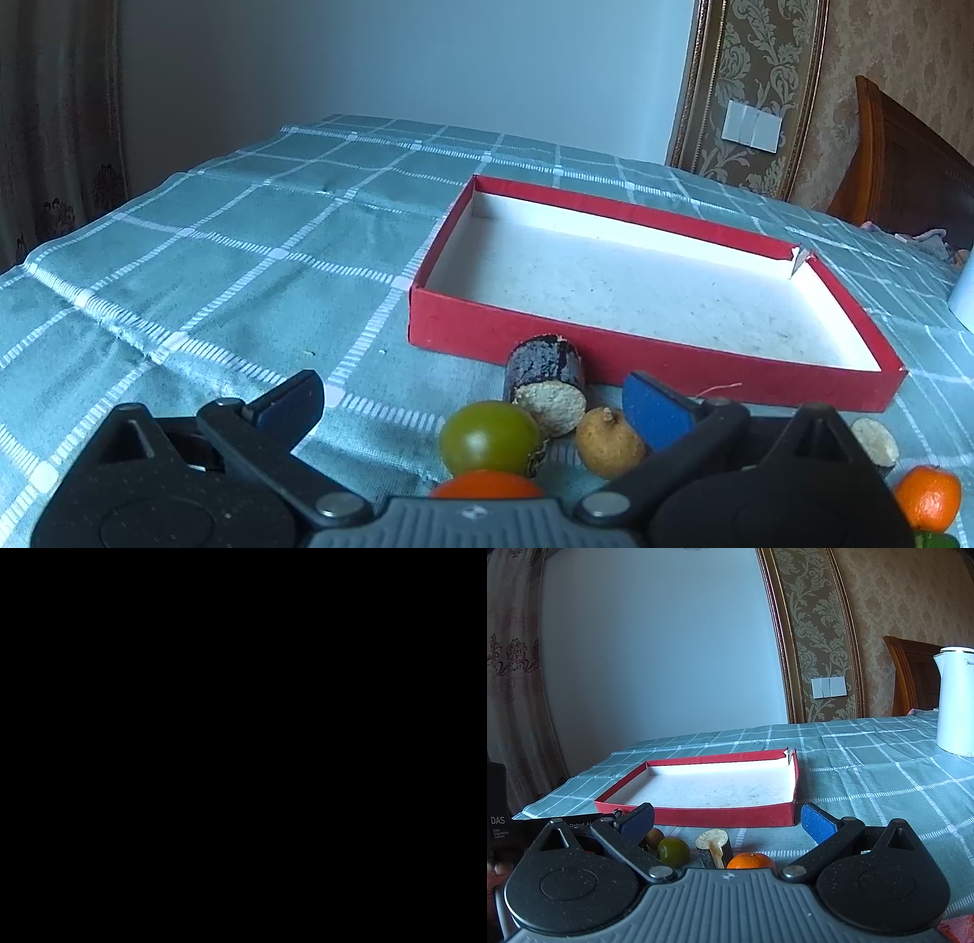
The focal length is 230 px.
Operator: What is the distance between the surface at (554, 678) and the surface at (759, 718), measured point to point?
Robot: about 112.8cm
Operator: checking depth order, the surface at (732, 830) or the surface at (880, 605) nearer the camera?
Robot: the surface at (732, 830)
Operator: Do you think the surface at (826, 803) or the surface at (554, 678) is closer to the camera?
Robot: the surface at (826, 803)
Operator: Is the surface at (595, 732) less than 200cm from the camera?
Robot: yes
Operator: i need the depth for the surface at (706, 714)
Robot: about 102.6cm
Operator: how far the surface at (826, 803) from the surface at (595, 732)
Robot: about 112.4cm
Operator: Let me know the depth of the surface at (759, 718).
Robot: about 103.0cm
